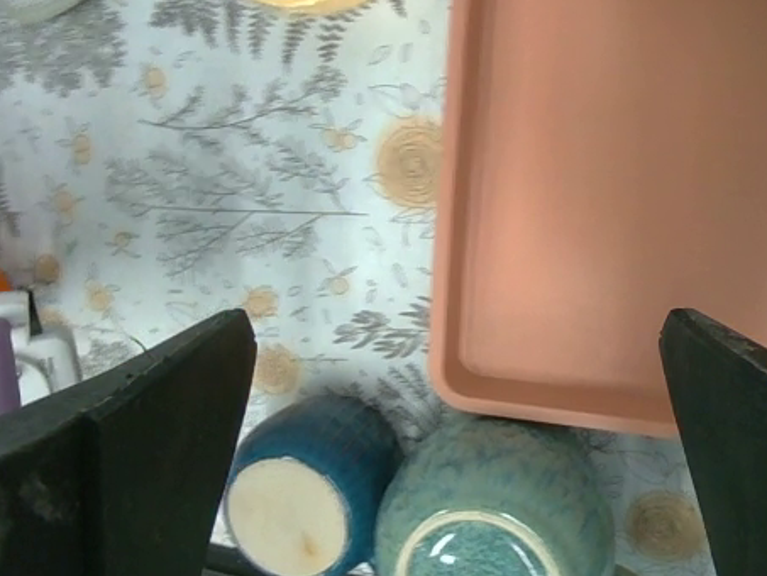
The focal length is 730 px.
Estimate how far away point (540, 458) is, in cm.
31.3
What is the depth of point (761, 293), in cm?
32.2
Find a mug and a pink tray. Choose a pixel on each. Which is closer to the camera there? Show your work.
Mug: at (496, 515), depth ~ 29.4 cm
Pink tray: at (651, 193), depth ~ 32.7 cm
Depths: 29.4 < 32.7
Closer to the camera: mug
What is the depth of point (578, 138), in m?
0.33
